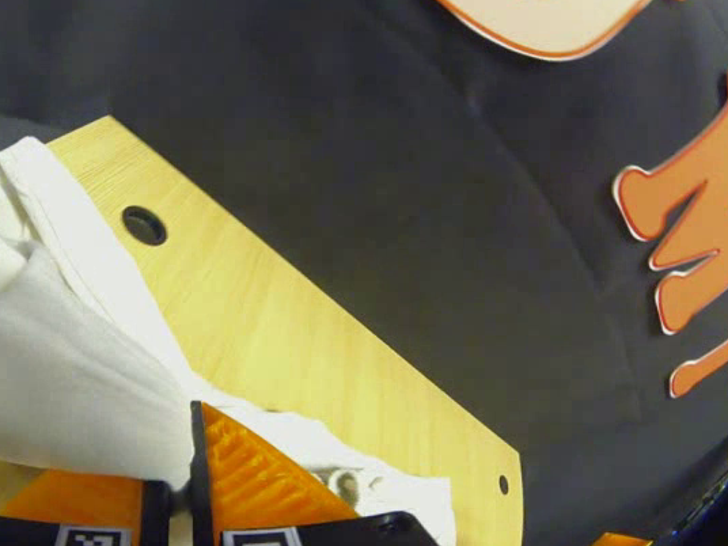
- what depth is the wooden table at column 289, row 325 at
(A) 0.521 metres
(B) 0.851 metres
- (A)
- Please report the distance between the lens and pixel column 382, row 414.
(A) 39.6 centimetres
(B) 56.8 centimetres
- (B)
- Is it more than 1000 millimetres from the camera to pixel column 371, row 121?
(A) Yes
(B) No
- (B)
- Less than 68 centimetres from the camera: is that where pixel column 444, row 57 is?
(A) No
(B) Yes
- (B)
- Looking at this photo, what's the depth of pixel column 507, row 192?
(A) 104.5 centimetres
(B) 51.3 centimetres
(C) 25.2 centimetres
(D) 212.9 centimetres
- (B)
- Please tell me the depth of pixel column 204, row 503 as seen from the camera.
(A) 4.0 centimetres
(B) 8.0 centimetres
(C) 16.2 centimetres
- (B)
